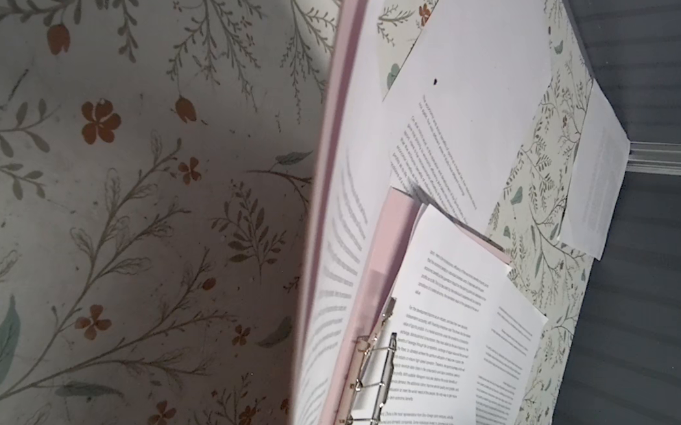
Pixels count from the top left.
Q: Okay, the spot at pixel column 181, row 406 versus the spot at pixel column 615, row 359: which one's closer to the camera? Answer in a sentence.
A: Comparing how far the spot at pixel column 181, row 406 and the spot at pixel column 615, row 359 are from the camera, the nearer is the spot at pixel column 181, row 406.
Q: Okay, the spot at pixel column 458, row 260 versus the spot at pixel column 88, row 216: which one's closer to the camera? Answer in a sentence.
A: Comparing how far the spot at pixel column 458, row 260 and the spot at pixel column 88, row 216 are from the camera, the nearer is the spot at pixel column 88, row 216.
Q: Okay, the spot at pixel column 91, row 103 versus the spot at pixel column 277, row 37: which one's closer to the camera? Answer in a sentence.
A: Comparing how far the spot at pixel column 91, row 103 and the spot at pixel column 277, row 37 are from the camera, the nearer is the spot at pixel column 91, row 103.
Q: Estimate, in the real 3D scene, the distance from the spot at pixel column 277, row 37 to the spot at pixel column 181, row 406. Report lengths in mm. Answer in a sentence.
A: The straight-line distance between the spot at pixel column 277, row 37 and the spot at pixel column 181, row 406 is 185 millimetres.
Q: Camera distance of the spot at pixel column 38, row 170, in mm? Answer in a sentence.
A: Looking through the camera, the spot at pixel column 38, row 170 is about 151 millimetres away.
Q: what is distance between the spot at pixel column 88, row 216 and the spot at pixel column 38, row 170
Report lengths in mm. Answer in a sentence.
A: Taking depth into account, the spot at pixel column 88, row 216 and the spot at pixel column 38, row 170 are 25 millimetres apart.
